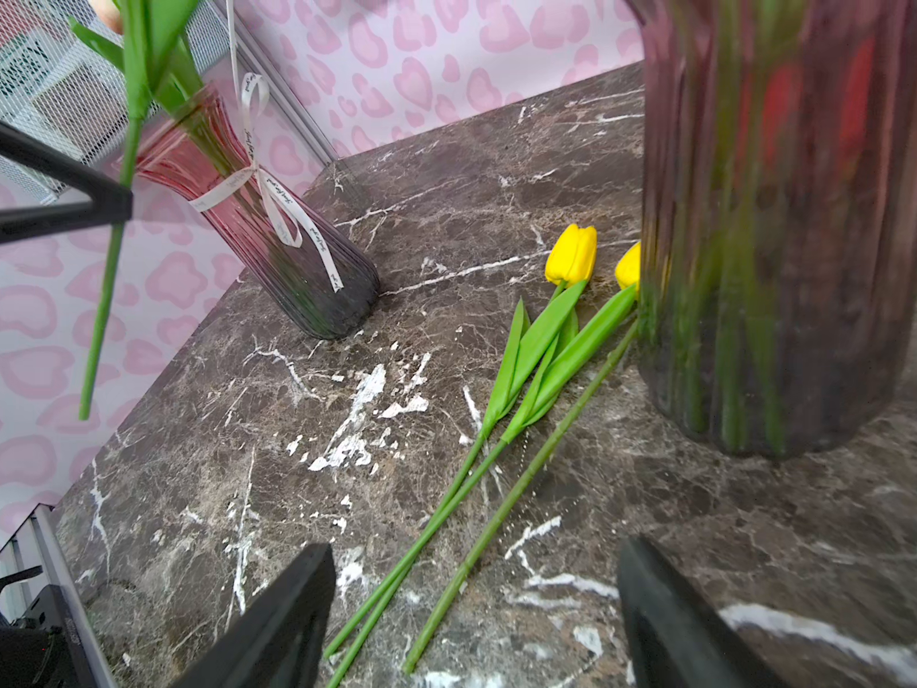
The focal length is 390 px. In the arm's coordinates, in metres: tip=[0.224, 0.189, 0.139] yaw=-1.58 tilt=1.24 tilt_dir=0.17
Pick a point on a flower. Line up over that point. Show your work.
Flower: at (570, 264)
Where the gripper would land: (597, 640)
Offset right in the picture ≈ 0.033 m, ignoring height (the point only appears left of the landing spot because of the viewpoint)
Offset up in the picture ≈ 0.204 m
Picture right, in the arm's axes = (cos(yaw), sin(yaw)) = (cos(-1.58), sin(-1.58)) = (-0.009, -1.000)
Picture up, in the arm's axes = (-sin(yaw), cos(yaw)) = (1.000, -0.009)
Move = offset right · picture right + offset up · picture up = 0.033 · (-0.009, -1.000) + 0.204 · (1.000, -0.009) = (0.204, -0.035) m
New position = tip + move = (0.224, 0.189) + (0.204, -0.035) = (0.428, 0.154) m
Length of the move = √(0.204² + (-0.035)²) = 0.207 m
Lined up before the move (within 0.02 m)? 0.207 ≥ 0.02, so no
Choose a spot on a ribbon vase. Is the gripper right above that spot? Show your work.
Ribbon vase: at (306, 264)
Where the gripper would land: (597, 640)
Offset right in the picture ≈ -0.191 m
Offset up in the picture ≈ 0.268 m
Picture right, in the arm's axes = (cos(yaw), sin(yaw)) = (cos(-1.58), sin(-1.58)) = (-0.009, -1.000)
Picture up, in the arm's axes = (-sin(yaw), cos(yaw)) = (1.000, -0.009)
Move = offset right · picture right + offset up · picture up = -0.191 · (-0.009, -1.000) + 0.268 · (1.000, -0.009) = (0.270, 0.189) m
New position = tip + move = (0.224, 0.189) + (0.270, 0.189) = (0.494, 0.378) m
Length of the move = √(0.270² + 0.189²) = 0.330 m
Lined up (within 0.02 m)? 0.330 ≥ 0.02, so no
